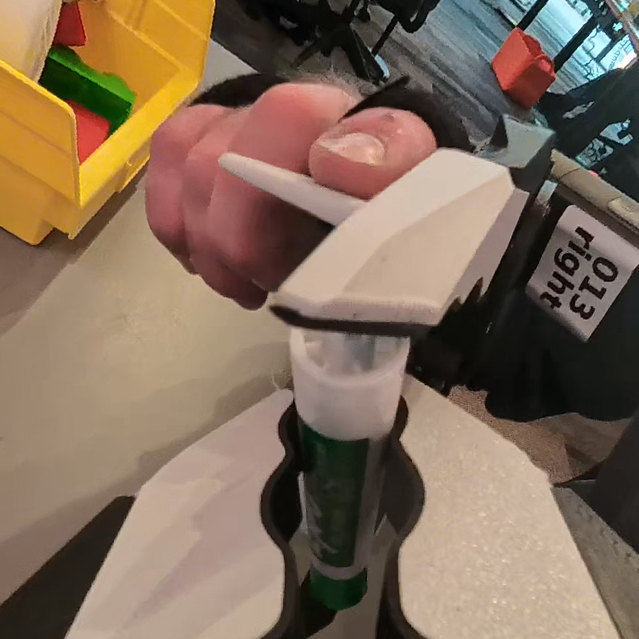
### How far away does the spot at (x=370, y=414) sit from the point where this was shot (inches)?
4 in

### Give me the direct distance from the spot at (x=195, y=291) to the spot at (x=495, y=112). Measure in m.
3.88 m

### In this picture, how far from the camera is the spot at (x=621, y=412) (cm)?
37 cm

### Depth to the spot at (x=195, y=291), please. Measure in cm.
41 cm

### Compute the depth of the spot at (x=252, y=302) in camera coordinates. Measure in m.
0.20 m

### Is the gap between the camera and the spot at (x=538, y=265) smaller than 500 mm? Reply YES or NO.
YES

